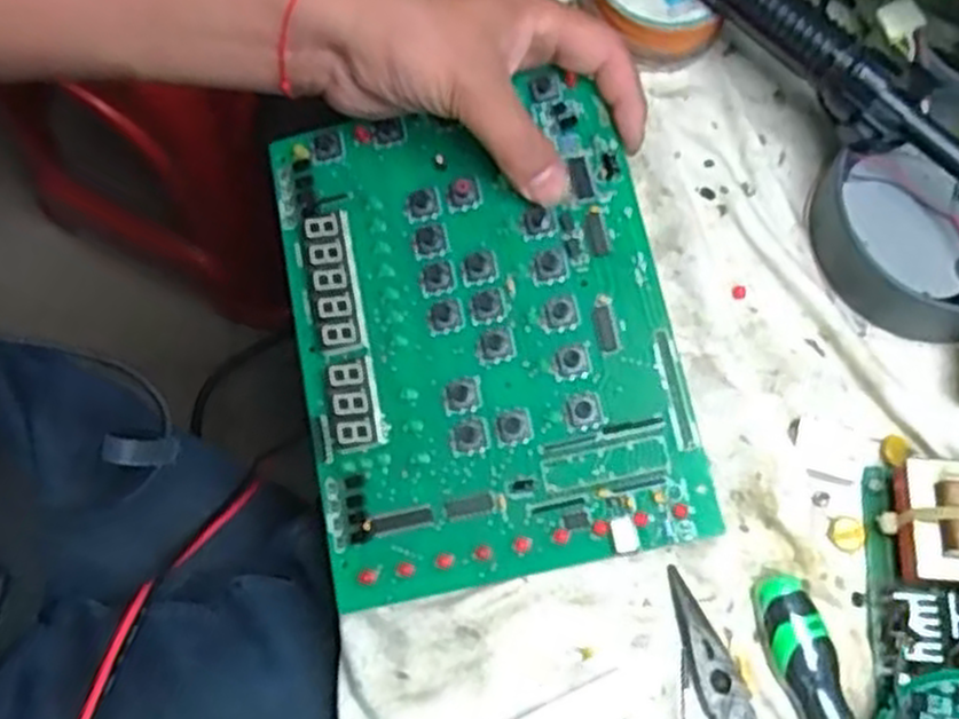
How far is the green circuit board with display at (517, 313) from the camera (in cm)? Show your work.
Edges: (411, 114), (514, 579)
Real span ~ 20.4 cm
Apparent span = sqrt((514 - 411)**2 + (579 - 114)**2) = 476 px
Focal length ~ 920 px
Depth = focal length * real span / apparent span = 920 * 20.4 / 476 = 39.4 cm
